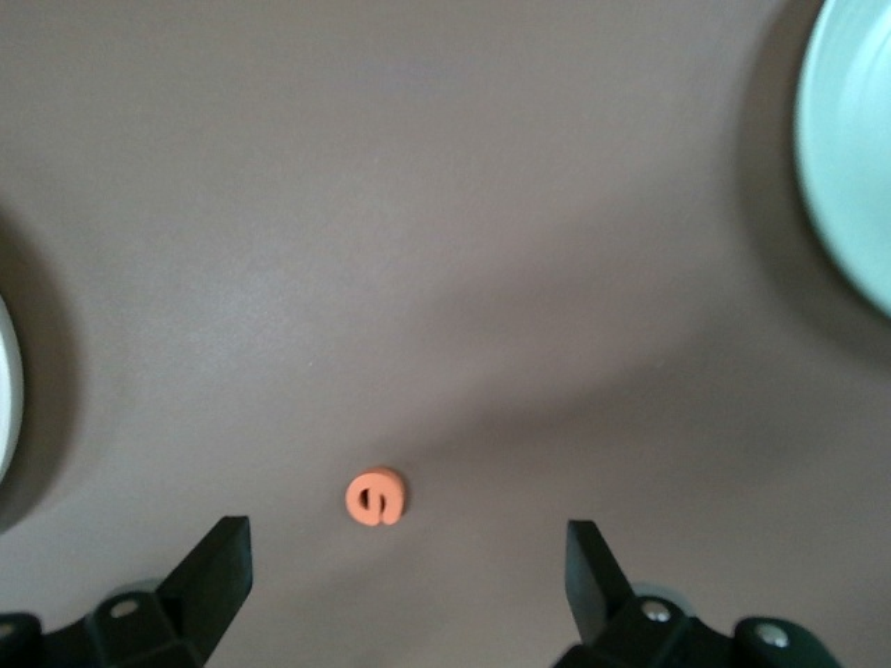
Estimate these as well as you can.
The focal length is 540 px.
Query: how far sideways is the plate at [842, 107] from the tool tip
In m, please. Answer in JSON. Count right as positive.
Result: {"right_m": 0.171}
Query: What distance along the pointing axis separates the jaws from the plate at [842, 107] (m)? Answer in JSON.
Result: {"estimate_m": 0.068}
